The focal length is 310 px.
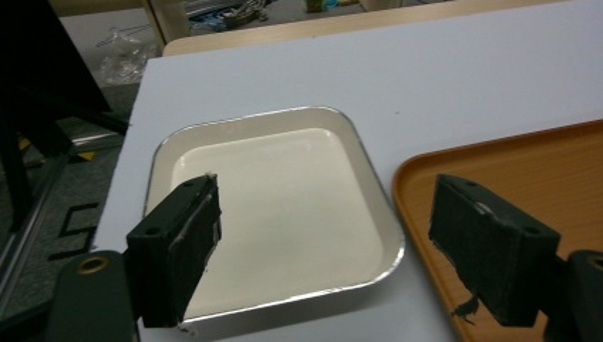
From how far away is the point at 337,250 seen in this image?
0.619ft

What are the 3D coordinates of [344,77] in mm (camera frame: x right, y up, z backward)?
(44, 96, -317)

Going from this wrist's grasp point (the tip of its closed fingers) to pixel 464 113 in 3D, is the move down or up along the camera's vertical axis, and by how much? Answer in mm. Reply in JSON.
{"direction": "up", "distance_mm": 58}

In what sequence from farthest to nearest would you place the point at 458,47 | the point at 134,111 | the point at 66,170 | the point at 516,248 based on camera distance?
the point at 66,170 > the point at 458,47 > the point at 134,111 > the point at 516,248

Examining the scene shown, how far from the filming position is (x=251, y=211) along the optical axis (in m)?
0.212

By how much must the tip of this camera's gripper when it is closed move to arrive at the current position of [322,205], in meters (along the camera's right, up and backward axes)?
(0.004, -0.016, -0.099)

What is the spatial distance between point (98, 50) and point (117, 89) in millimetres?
383

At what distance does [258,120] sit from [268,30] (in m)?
0.271

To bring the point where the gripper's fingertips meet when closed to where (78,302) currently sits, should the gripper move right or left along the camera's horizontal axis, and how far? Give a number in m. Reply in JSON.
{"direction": "left", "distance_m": 0.047}

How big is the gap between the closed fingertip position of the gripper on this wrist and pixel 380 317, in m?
0.090

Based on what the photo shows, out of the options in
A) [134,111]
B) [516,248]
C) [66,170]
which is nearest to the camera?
[516,248]

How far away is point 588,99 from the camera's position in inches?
10.79

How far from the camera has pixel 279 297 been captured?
17.0cm

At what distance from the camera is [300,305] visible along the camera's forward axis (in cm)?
16.8

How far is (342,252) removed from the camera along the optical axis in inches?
7.36

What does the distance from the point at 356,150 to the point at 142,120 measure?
0.674 feet

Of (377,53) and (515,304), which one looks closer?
(515,304)

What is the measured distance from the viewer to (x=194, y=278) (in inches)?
3.12

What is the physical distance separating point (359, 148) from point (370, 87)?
0.105 metres

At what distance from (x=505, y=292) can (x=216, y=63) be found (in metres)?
0.353

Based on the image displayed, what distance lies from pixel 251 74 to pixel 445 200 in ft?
0.927

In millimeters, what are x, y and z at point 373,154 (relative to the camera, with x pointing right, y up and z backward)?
(56, 13, -243)

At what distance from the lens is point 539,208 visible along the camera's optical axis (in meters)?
0.197

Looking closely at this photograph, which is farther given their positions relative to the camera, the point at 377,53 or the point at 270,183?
the point at 377,53

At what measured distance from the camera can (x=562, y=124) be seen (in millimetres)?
254

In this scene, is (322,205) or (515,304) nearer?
(515,304)

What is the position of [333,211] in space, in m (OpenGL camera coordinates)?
(0.021, -0.027, -0.208)
